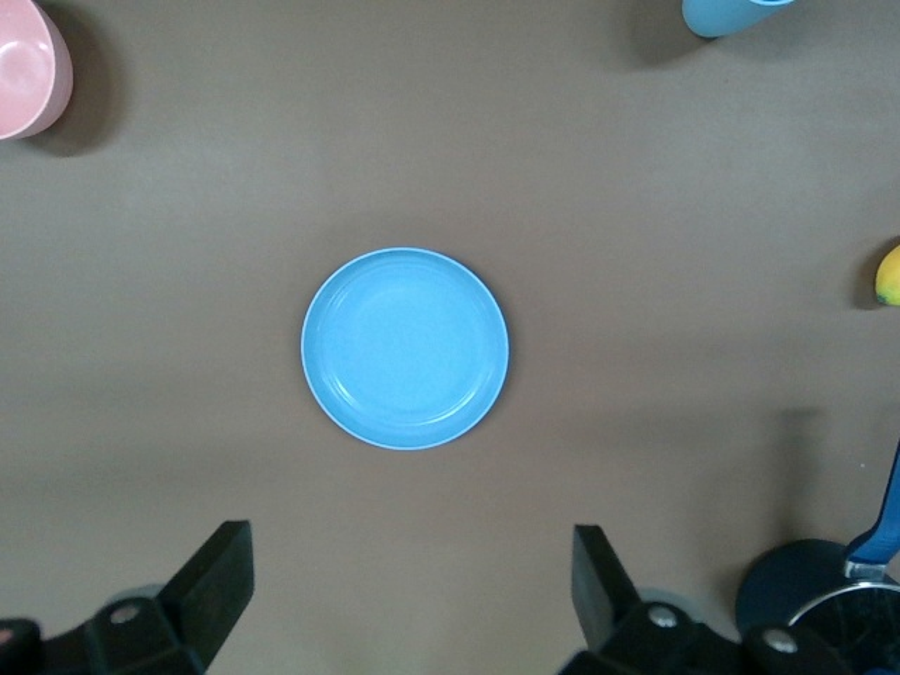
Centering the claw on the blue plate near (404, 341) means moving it 3.5 cm left and 1.4 cm up.
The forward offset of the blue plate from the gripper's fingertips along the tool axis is 38.3 cm.
